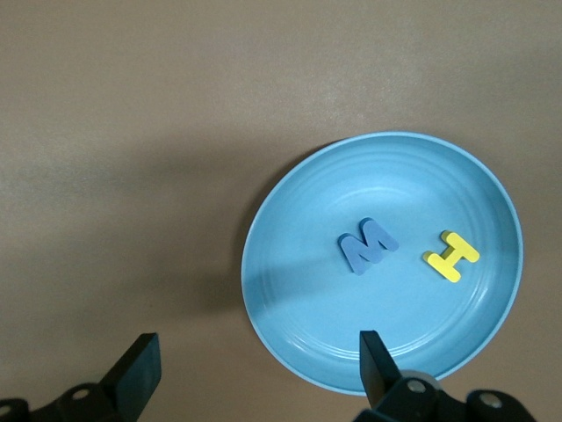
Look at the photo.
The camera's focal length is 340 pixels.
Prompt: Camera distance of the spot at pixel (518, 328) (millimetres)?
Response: ~278 mm

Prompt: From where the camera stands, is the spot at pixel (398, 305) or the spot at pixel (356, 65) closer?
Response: the spot at pixel (356, 65)

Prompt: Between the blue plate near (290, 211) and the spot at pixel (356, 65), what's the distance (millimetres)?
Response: ~110 mm

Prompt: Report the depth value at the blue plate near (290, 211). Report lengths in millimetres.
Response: ~242 mm

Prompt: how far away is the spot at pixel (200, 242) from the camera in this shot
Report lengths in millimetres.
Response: ~255 mm

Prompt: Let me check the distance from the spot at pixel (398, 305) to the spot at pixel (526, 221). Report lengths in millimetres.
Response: ~117 mm

